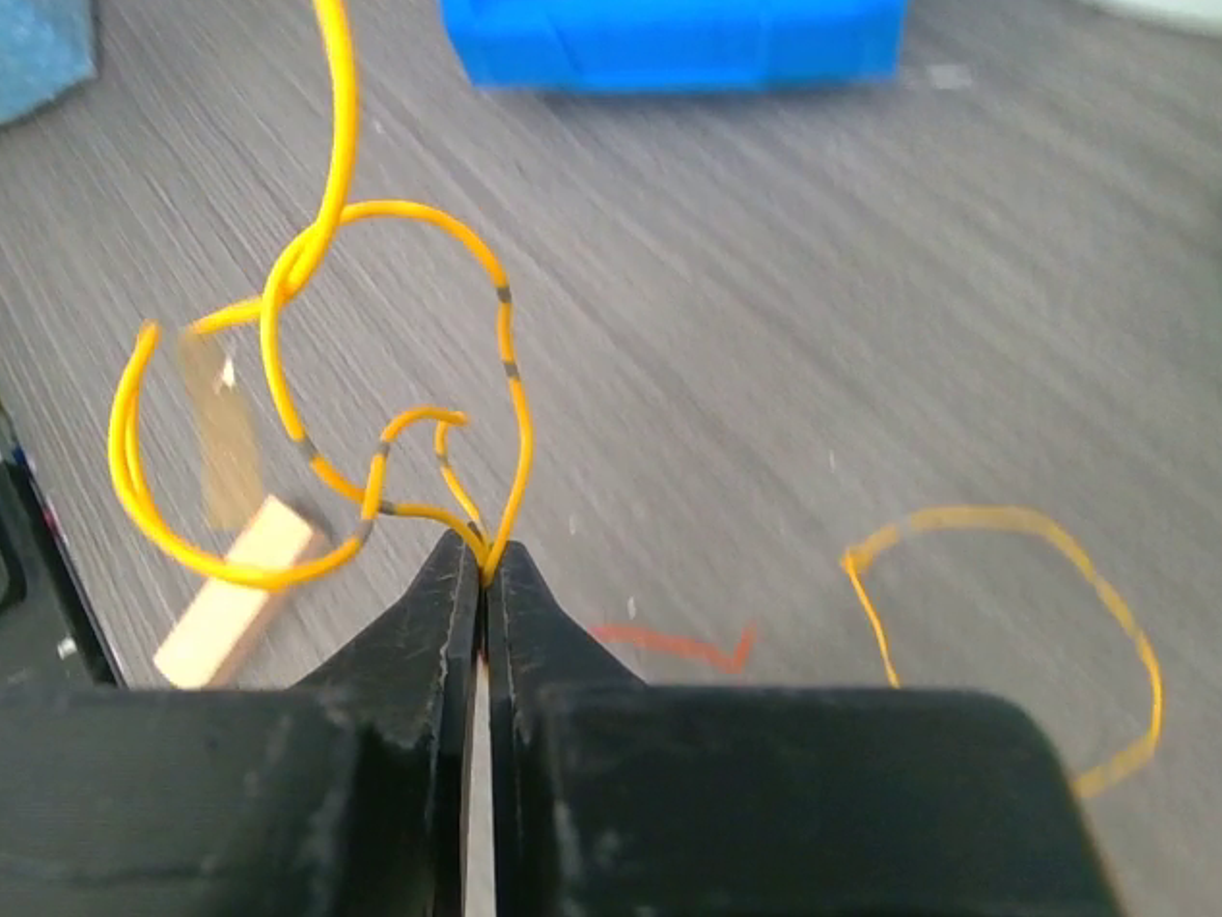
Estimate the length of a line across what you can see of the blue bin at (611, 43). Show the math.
True size ≈ 14.9 cm
Edge pixels: (452, 43), (898, 43)
Size in pixels = 898 - 452 = 446 px
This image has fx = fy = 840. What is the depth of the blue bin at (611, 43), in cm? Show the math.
Distance = focal length × true size / size in pixels = 840 × 14.9 / 446 = 28.1 cm
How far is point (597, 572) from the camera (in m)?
0.277
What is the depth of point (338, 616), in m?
0.302
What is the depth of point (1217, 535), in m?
0.225
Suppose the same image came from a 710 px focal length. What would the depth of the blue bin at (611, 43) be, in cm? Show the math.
Distance = focal length × true size / size in pixels = 710 × 14.9 / 446 = 23.7 cm
